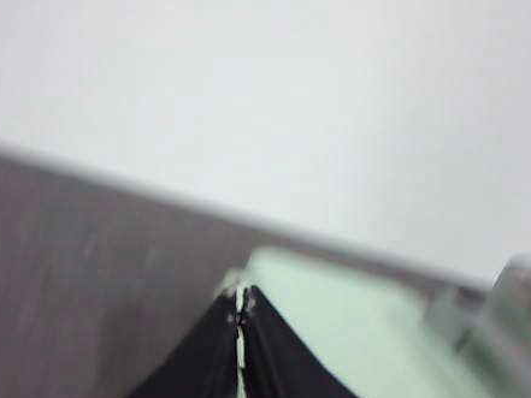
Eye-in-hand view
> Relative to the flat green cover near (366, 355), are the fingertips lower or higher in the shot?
Higher.
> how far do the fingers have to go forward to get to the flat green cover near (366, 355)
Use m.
0.180 meters.
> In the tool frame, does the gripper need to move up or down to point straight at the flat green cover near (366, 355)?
Down.
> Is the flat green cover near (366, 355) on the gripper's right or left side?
Right.
